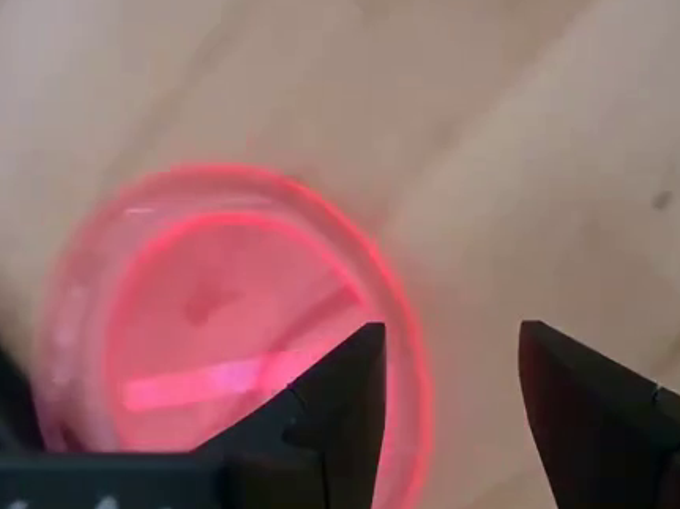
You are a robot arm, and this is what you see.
Measured from the camera, the translucent pink plate near column 216, row 328 is 20 centimetres away.
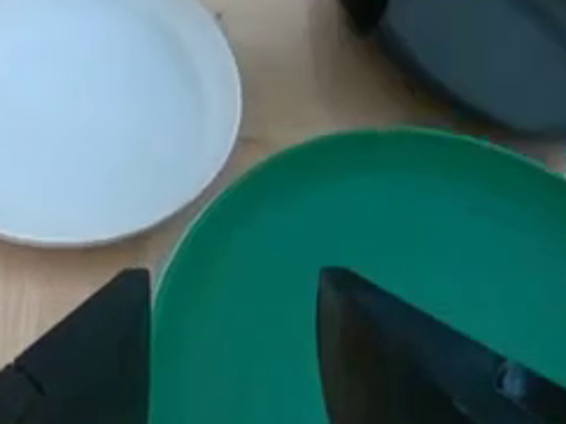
Measured from the camera, the plate near column 522, row 29 is 50 centimetres away.
